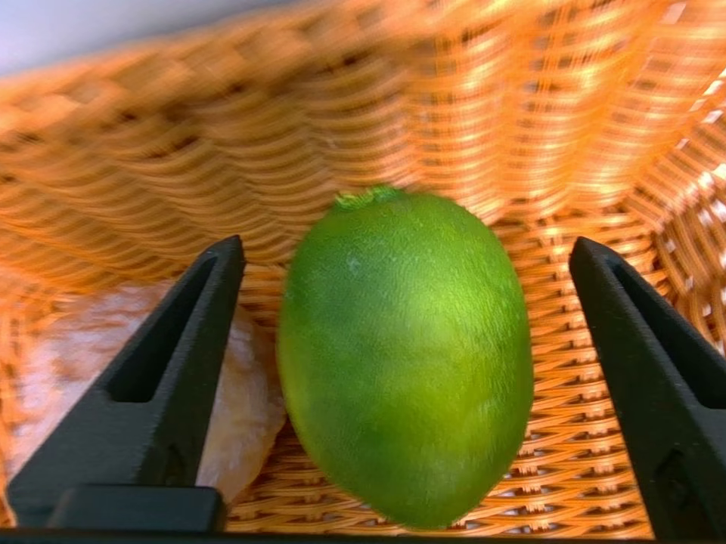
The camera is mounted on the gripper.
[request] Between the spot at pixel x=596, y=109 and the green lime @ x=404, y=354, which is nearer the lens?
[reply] The green lime @ x=404, y=354.
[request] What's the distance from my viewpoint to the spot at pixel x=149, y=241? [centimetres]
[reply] 17 cm.
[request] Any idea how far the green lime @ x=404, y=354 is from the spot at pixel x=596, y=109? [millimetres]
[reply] 91 mm.
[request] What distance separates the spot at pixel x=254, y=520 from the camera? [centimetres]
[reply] 18 cm.
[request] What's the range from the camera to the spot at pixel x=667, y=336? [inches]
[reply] 4 in.
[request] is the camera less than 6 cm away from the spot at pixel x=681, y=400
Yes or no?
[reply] No.
